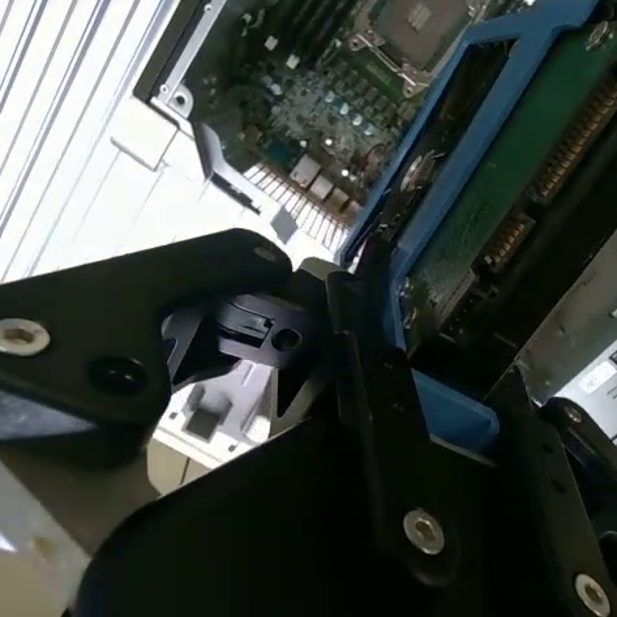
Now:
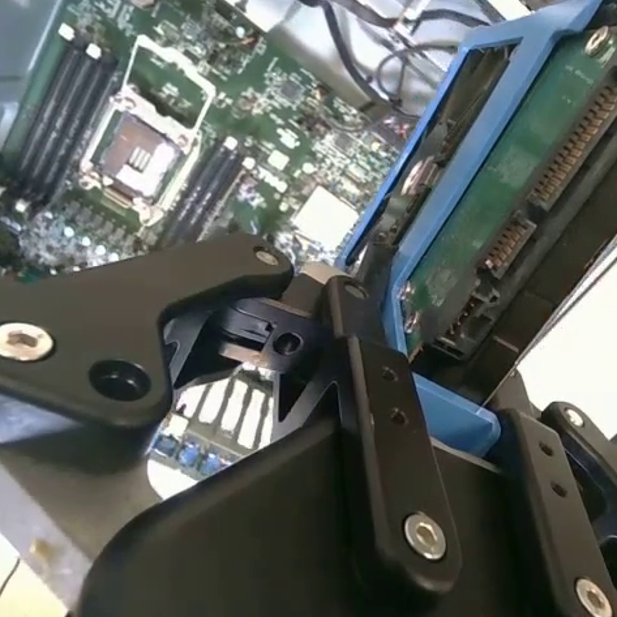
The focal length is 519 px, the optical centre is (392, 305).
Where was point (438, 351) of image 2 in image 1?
moved
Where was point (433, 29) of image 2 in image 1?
out of view
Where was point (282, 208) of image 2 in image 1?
hidden
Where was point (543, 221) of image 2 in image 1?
moved
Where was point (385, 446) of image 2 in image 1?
on the gripper
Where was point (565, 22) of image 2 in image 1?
moved
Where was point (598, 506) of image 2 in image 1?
on the gripper
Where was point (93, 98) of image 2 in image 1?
out of view
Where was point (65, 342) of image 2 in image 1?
on the gripper
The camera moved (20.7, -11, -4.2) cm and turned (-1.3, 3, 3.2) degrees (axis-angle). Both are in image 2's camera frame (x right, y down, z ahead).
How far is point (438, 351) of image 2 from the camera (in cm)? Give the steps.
Match in image 1: it moved, so can't triangulate
Depth ≈ 11.6 cm
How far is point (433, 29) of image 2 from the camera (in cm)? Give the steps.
Match in image 1: out of view, so can't triangulate
Depth ≈ 34.6 cm
